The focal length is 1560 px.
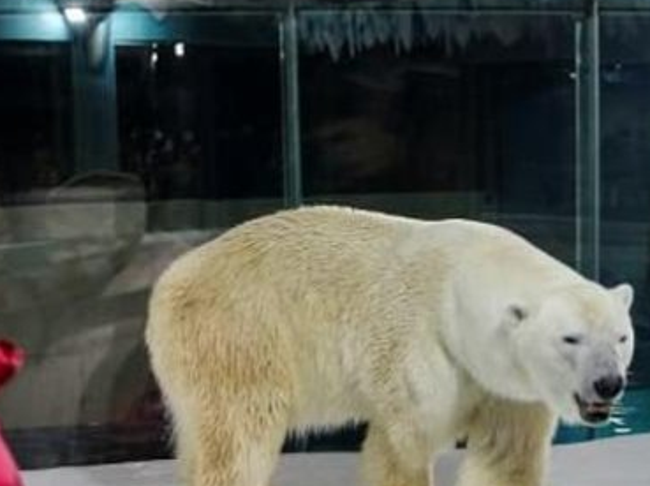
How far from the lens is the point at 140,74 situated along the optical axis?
20.8 ft

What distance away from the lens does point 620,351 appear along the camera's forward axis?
2982 millimetres

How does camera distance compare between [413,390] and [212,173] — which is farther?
[212,173]

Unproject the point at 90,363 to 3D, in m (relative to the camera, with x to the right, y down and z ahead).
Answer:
(-0.96, 0.49, 6.37)

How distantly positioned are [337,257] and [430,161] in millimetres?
3216

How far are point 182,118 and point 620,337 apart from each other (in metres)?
3.68

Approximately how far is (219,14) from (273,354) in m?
3.03

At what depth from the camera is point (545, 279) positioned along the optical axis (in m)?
3.16

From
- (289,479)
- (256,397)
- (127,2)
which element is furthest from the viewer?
(127,2)

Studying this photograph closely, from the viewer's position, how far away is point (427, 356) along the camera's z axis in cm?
337

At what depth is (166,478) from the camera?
4291mm

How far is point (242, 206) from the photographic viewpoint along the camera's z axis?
21.4 feet

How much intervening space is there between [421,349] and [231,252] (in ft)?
1.72

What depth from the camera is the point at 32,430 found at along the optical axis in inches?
251

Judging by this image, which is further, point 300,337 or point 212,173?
point 212,173

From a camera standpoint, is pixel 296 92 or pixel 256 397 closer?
pixel 256 397

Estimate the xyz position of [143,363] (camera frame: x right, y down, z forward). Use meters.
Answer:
(-0.75, 0.50, 6.43)

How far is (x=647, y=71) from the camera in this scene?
7.10 m

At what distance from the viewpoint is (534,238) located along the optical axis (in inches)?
280

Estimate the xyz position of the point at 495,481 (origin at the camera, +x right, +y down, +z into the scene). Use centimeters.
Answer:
(36, 50, 325)

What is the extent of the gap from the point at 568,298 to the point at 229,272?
86 cm

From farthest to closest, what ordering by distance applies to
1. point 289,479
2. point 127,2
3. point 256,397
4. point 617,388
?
1. point 127,2
2. point 289,479
3. point 256,397
4. point 617,388

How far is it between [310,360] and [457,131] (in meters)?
3.39
